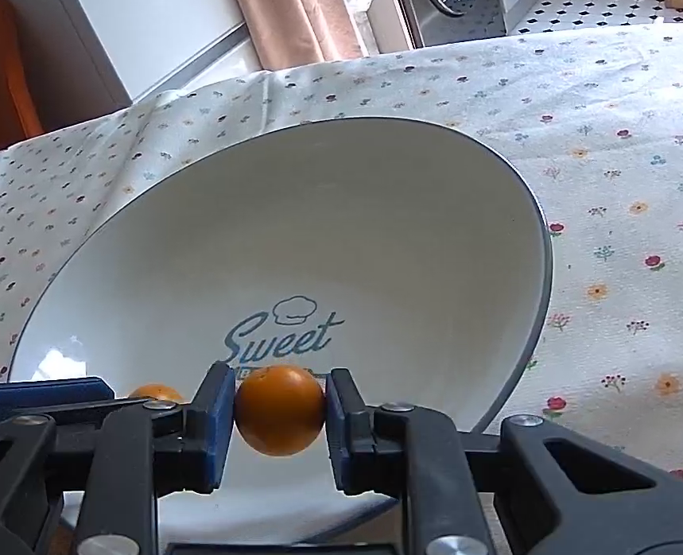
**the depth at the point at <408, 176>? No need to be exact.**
25 cm.

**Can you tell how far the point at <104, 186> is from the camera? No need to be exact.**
40 cm.

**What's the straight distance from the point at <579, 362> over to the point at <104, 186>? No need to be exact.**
34 cm.

